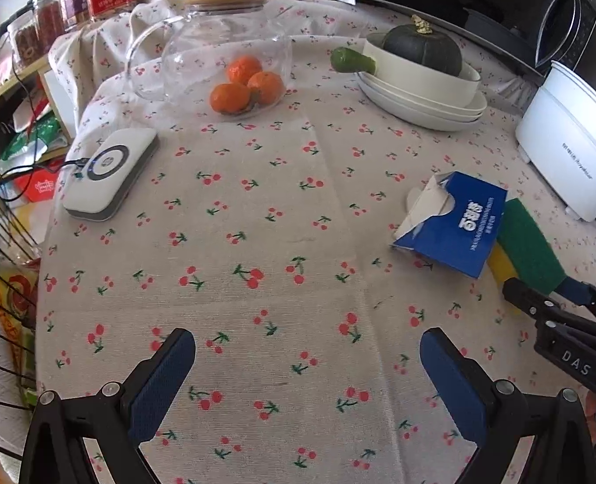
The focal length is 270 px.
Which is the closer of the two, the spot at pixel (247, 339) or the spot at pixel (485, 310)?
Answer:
The spot at pixel (247, 339).
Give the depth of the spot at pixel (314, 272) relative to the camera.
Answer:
16.1 centimeters.
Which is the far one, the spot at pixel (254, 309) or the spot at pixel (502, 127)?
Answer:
The spot at pixel (502, 127).
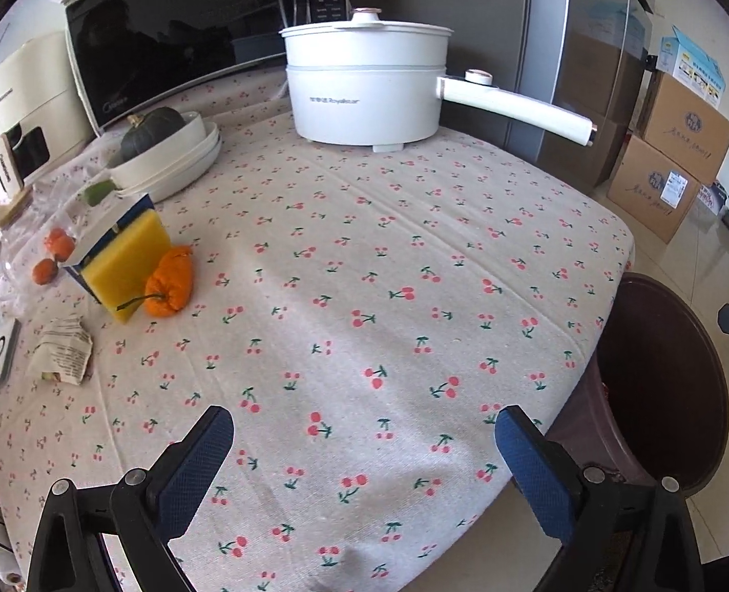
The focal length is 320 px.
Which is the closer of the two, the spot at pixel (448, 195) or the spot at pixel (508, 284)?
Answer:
The spot at pixel (508, 284).
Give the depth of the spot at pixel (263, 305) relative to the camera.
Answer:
22.4 centimeters.
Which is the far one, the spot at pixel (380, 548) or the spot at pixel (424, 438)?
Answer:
The spot at pixel (424, 438).
